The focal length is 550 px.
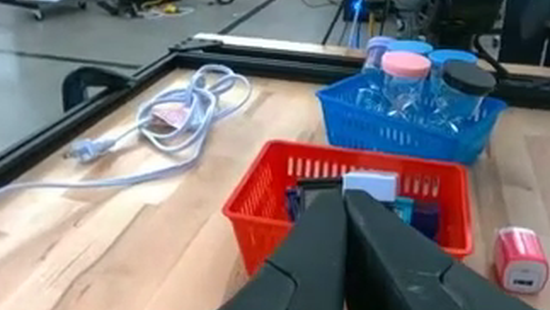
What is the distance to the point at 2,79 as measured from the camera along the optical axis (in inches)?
124.06

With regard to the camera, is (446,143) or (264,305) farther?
(446,143)

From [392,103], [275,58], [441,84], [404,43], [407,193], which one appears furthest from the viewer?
[275,58]

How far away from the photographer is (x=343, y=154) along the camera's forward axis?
1.398 feet

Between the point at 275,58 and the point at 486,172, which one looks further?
the point at 275,58

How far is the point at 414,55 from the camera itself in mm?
498

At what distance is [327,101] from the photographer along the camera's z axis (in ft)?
1.733

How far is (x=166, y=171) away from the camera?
50.7 cm

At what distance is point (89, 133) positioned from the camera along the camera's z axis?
57.4 cm

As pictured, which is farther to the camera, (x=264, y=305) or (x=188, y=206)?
(x=188, y=206)

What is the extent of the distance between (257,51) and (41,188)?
1.288 ft

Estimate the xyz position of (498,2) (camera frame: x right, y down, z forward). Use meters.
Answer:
(0.256, -0.174, 0.611)

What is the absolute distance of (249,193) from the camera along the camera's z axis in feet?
1.293

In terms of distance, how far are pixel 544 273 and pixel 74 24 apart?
4.280 metres

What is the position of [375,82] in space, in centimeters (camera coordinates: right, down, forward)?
(9.9, -7.2, 53.8)

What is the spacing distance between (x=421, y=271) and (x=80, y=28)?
14.250 feet

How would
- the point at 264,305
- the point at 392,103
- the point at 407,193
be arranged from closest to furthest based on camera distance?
the point at 264,305, the point at 407,193, the point at 392,103

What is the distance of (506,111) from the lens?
64.9 cm

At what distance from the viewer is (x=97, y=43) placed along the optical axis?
3.719m

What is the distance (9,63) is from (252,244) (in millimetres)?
3481

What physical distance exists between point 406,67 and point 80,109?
346 millimetres

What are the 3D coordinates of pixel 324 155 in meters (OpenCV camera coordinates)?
(0.039, 0.000, 0.431)

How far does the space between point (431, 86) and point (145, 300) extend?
11.29 inches
